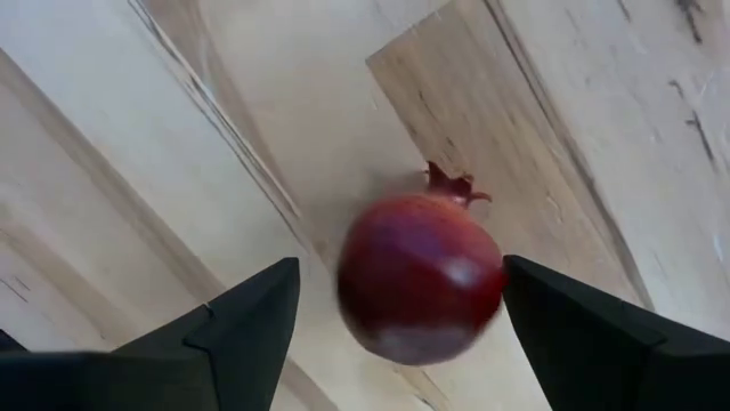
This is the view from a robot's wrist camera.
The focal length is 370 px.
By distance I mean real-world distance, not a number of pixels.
The point at (333, 112) lies at a distance from the point at (130, 240) of about 3 inches.
In camera coordinates, the point at (111, 228) has a depth of 5 inches.
From the point at (274, 343) to the point at (399, 140) it is 3 inches.
For the point at (274, 343) versus the point at (249, 156), closer to the camera is the point at (274, 343).
The camera sees the point at (333, 112) at a depth of 4 inches.
The point at (55, 217) has a depth from the camera of 5 inches.
